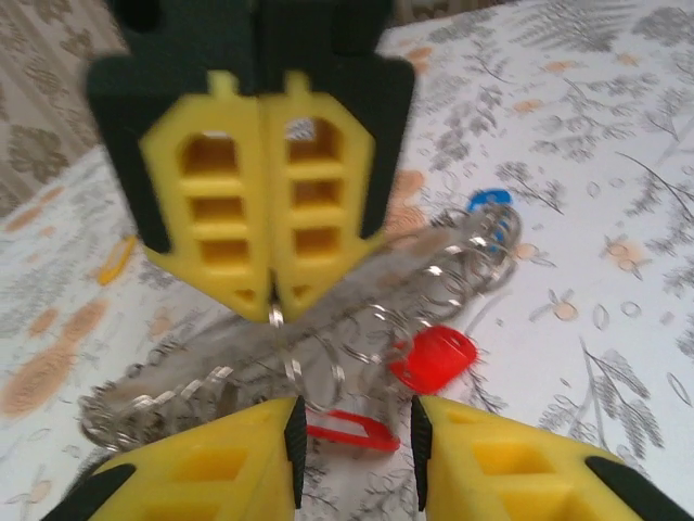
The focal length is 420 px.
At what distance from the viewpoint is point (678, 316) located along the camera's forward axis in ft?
0.50

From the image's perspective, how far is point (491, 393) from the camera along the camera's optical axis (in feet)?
0.51

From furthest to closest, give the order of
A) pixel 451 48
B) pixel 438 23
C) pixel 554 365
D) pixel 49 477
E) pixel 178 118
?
pixel 438 23, pixel 451 48, pixel 49 477, pixel 554 365, pixel 178 118

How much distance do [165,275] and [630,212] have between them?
26.6 cm

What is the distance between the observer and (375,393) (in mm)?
169

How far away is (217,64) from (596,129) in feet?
0.81

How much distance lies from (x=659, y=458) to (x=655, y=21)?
1.087ft

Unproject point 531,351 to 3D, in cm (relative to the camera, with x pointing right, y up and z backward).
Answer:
(6.9, -3.4, -16.1)

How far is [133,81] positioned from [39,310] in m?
0.30

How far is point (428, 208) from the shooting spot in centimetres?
24.0

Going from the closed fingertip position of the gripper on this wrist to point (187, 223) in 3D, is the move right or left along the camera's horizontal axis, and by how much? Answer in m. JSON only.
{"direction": "left", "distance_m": 0.033}

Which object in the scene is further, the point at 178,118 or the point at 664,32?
the point at 664,32

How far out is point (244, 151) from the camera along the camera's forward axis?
0.235 feet

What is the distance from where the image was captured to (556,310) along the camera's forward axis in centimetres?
17.0

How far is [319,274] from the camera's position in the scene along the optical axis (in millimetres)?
98

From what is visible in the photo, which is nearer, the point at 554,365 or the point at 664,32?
the point at 554,365

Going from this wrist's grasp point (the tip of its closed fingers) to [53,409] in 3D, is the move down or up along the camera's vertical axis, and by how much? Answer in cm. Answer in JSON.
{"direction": "down", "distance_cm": 4.4}

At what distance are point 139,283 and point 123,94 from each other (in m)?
0.24

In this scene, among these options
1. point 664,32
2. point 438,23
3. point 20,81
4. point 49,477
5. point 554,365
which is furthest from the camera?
point 20,81

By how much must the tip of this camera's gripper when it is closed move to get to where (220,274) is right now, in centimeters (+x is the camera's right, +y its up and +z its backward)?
(-3.0, 3.2, 0.2)

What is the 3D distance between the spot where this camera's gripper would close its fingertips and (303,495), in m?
0.08

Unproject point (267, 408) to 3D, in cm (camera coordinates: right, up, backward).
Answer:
(-1.7, -2.9, -8.3)

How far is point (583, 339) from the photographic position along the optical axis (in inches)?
6.20

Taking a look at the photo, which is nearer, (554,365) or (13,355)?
(554,365)

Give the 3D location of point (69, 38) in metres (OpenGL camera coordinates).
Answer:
(-0.363, 0.287, -0.540)

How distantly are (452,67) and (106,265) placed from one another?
0.32m

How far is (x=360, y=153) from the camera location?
0.252ft
